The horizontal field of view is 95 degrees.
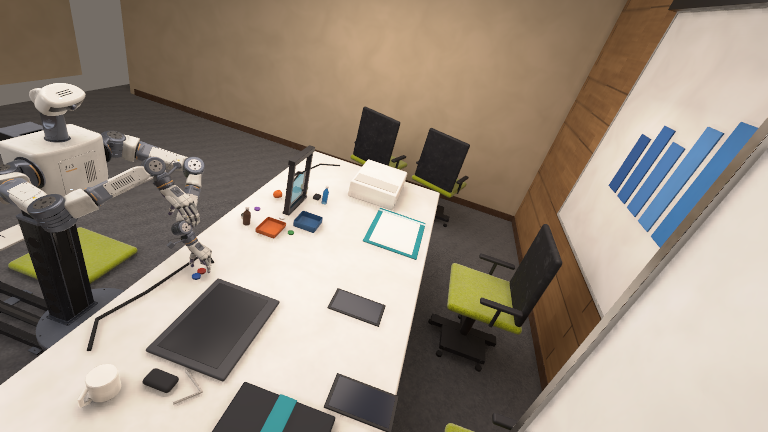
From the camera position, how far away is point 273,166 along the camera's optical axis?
4.515 m

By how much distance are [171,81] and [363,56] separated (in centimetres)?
287.7

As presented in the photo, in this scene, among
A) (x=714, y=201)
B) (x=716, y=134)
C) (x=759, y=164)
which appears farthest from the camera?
(x=716, y=134)

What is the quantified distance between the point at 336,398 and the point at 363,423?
14.0 centimetres

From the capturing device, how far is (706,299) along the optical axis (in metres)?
0.624

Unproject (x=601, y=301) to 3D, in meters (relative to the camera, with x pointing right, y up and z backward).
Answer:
(1.335, -0.525, -2.185)

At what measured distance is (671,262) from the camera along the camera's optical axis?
732 millimetres

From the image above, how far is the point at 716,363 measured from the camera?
568 millimetres

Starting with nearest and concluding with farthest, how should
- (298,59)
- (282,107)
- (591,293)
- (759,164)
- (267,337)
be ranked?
(759,164)
(267,337)
(591,293)
(298,59)
(282,107)

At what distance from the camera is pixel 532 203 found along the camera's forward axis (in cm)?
429.8

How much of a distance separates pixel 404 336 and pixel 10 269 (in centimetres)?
267.7

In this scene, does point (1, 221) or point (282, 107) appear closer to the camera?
point (1, 221)

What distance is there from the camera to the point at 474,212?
191.10 inches

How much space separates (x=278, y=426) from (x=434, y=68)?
157.40 inches

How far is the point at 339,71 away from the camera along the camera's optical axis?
4.489 metres

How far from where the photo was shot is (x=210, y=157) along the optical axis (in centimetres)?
430.6

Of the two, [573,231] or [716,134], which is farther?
[573,231]

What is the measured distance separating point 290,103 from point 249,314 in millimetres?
3815

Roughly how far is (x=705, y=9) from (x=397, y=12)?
281.5cm

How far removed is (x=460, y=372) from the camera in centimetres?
259.1

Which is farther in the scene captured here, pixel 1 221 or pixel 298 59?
pixel 298 59

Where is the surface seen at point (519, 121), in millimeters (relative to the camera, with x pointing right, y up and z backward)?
(1633, 1139, -4288)

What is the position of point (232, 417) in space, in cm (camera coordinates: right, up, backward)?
(-53.3, -70.8, -125.1)
